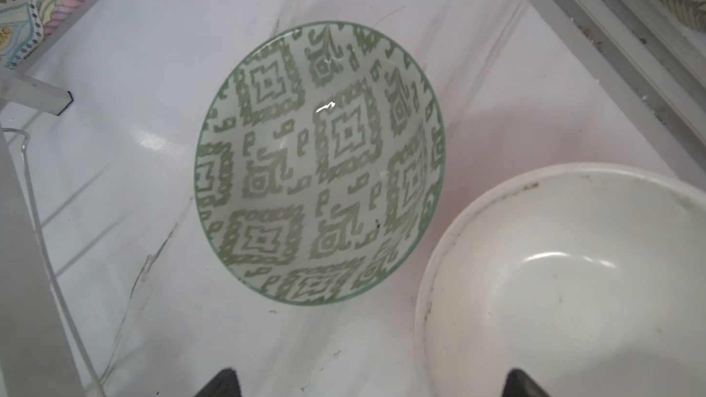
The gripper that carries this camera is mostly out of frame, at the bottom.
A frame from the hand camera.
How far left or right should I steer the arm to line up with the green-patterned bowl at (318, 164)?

left by 3.2 centimeters

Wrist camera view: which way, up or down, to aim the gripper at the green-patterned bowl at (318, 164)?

up

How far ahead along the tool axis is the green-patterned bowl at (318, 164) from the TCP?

roughly 11.9 centimeters

